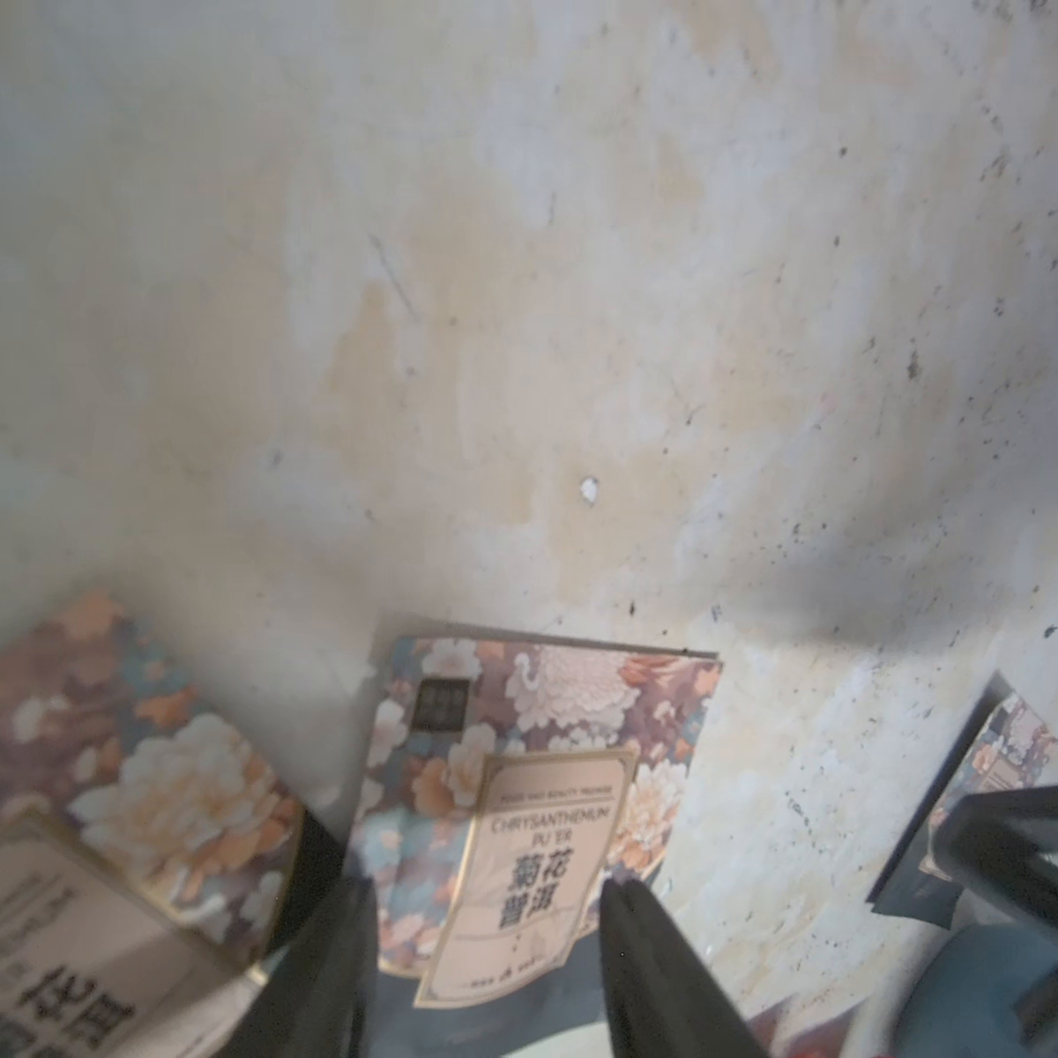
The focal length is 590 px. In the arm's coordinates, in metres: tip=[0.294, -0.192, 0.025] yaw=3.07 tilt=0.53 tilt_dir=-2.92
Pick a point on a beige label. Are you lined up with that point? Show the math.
Beige label: at (549, 813)
Where the gripper would land: (439, 843)
Offset right in the image ~ 0.024 m
Offset up in the image ~ -0.003 m
Image right, in the arm's axes = (cos(yaw), sin(yaw)) = (cos(3.07), sin(3.07)) = (-0.997, 0.072)
Image up, in the arm's axes = (-sin(yaw), cos(yaw)) = (-0.072, -0.997)
Move = offset right * image right + offset up * image up = 0.024 * (-0.997, 0.072) + (-0.003) * (-0.072, -0.997) = (-0.024, 0.005) m
New position = tip + move = (0.294, -0.192) + (-0.024, 0.005) = (0.270, -0.187) m
Distance to move = sqrt((-0.024)**2 + 0.005**2) = 0.025 m
Lined up (within 0.02 m)? 0.025 >= 0.02, so no
